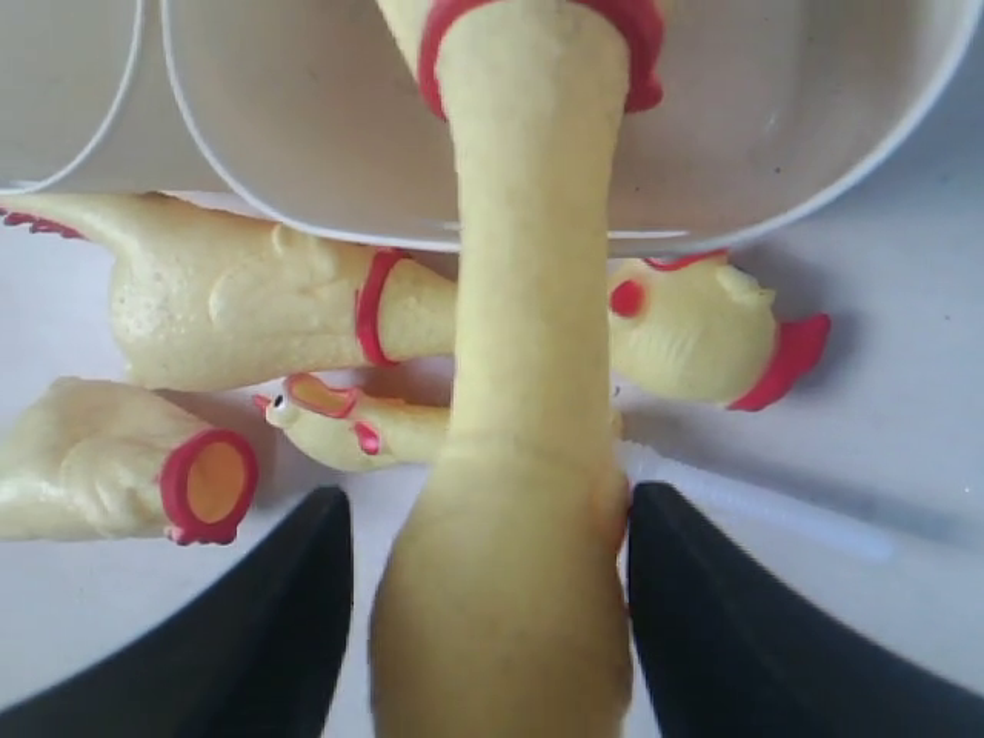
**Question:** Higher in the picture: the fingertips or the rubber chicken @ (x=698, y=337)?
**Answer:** the rubber chicken @ (x=698, y=337)

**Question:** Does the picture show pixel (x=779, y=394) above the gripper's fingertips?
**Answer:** yes

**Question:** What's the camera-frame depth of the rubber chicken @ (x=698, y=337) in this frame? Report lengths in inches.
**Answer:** about 10.2 in

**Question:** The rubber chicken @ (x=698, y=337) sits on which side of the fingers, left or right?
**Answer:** right

